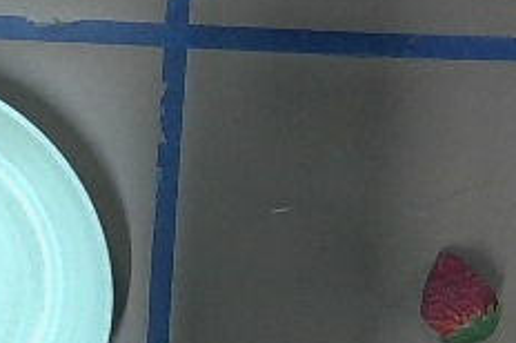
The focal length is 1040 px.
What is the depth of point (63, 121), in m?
0.448
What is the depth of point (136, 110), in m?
0.447
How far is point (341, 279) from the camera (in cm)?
46.5
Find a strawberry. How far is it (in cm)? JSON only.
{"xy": [459, 301], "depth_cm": 44.2}
